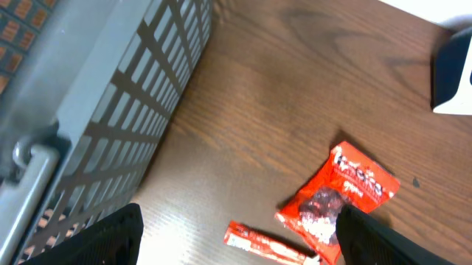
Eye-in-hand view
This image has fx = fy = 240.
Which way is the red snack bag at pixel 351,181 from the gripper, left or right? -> right
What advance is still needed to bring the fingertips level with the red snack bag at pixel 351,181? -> 0.211 m
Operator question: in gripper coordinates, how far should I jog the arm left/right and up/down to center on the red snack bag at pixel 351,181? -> 0.166 m to the right, then 0.145 m down
